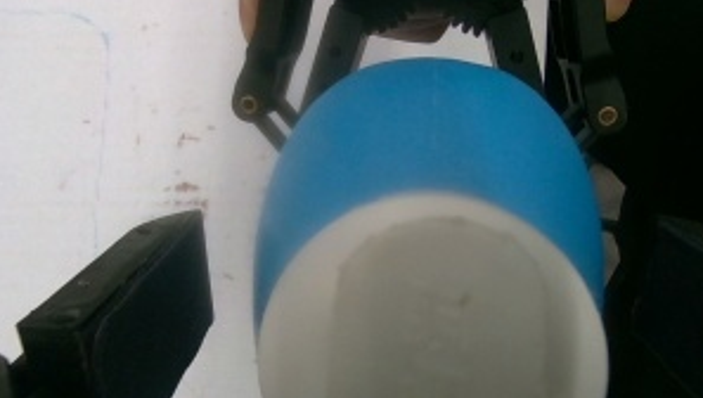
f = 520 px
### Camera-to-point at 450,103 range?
0.077m

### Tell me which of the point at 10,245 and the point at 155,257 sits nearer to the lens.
the point at 155,257

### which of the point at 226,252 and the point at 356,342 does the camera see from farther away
the point at 226,252

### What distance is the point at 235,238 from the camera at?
0.351m

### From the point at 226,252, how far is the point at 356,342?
0.304m

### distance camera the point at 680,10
0.394m

